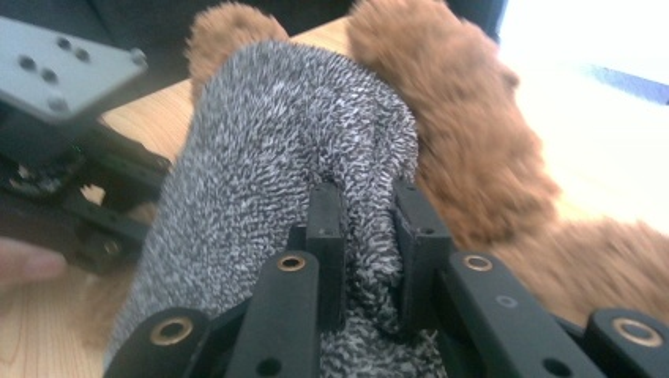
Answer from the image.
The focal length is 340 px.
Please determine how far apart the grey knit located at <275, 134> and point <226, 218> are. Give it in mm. 30 mm
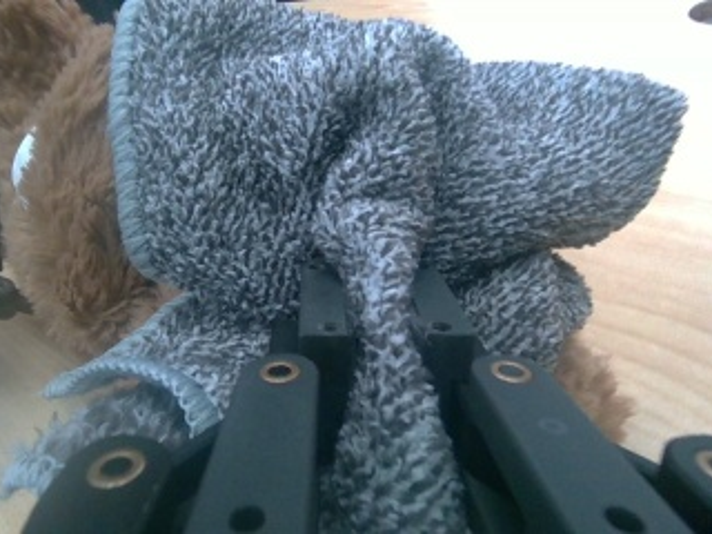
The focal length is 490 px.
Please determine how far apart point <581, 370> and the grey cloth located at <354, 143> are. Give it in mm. 138 mm
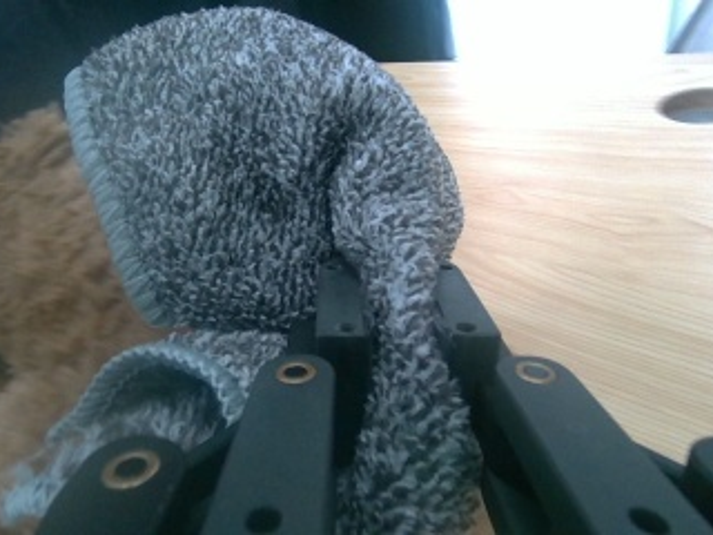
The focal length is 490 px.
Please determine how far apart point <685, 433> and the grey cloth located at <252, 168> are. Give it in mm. 186 mm
